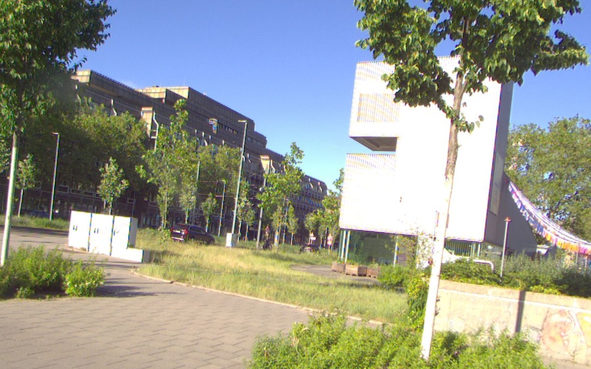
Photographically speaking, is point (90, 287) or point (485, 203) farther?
point (485, 203)

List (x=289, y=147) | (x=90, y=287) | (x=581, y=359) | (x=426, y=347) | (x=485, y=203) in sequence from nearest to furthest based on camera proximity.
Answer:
1. (x=426, y=347)
2. (x=581, y=359)
3. (x=90, y=287)
4. (x=485, y=203)
5. (x=289, y=147)

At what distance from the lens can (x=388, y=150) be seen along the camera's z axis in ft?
129

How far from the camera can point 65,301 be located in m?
8.01

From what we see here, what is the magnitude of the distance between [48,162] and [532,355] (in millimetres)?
67084

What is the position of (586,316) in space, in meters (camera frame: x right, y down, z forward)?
(4.34, 1.90, 7.74)

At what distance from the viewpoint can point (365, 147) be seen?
3916 cm

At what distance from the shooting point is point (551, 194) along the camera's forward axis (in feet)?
214

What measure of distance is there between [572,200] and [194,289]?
65.2 meters

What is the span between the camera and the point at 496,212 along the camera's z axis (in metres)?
34.0

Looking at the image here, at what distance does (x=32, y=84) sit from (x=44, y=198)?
75.1m

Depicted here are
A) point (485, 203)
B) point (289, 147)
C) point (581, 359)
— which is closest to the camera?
point (581, 359)

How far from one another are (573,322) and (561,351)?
0.46 meters

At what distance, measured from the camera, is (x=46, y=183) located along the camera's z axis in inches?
2653

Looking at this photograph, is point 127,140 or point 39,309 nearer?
point 39,309

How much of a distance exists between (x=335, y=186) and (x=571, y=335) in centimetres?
4110

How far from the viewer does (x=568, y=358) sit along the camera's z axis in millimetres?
7766

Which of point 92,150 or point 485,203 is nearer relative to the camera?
point 485,203

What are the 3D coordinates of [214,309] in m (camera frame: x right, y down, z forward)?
(-1.36, 2.02, 8.63)

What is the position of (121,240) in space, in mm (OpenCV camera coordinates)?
(-6226, 1952, 18731)

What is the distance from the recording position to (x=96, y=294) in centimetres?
863

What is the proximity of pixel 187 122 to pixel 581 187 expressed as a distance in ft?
189

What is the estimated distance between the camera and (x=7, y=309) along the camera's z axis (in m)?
6.94
